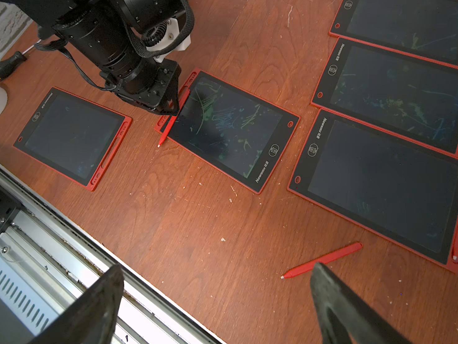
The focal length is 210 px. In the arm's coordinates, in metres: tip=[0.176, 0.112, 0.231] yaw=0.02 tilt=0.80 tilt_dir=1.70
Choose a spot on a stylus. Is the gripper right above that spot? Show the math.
Stylus: at (171, 124)
Going straight down, the gripper lands at: (239, 249)
Offset right in the image ≈ -0.117 m
Offset up in the image ≈ 0.193 m
Image right, in the arm's axes = (cos(yaw), sin(yaw)) = (cos(0.02), sin(0.02)) = (1.000, 0.020)
Image up, in the arm's axes = (-sin(yaw), cos(yaw)) = (-0.020, 1.000)
Move = offset right · image right + offset up · image up = -0.117 · (1.000, 0.020) + 0.193 · (-0.020, 1.000) = (-0.121, 0.191) m
Target = tip + move = (0.176, 0.112) + (-0.121, 0.191) = (0.055, 0.303) m
Distance to move = √((-0.121)² + 0.191²) = 0.226 m
Lined up (within 0.02 m)? 0.226 ≥ 0.02, so no
